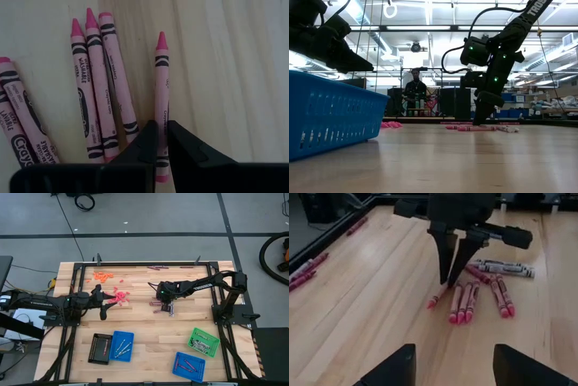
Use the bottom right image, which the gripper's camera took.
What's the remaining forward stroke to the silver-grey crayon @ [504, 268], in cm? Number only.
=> 32.4
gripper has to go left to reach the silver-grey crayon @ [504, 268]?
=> No.
